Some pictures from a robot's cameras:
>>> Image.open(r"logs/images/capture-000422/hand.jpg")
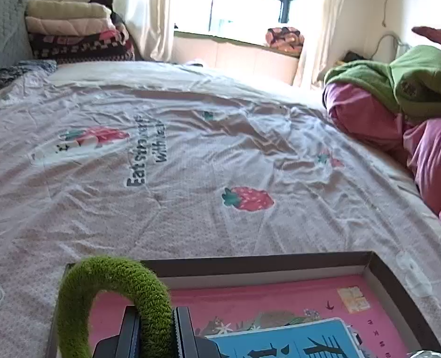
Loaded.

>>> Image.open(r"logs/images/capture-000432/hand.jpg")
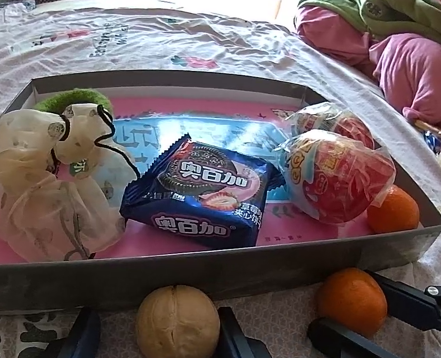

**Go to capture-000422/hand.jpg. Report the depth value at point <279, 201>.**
I'd estimate 39.7 cm.

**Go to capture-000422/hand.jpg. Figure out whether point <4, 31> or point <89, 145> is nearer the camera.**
Point <89, 145> is in front.

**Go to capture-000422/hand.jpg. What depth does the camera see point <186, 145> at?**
48.3 cm from the camera.

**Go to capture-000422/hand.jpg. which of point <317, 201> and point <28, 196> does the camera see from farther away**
Point <317, 201> is more distant.

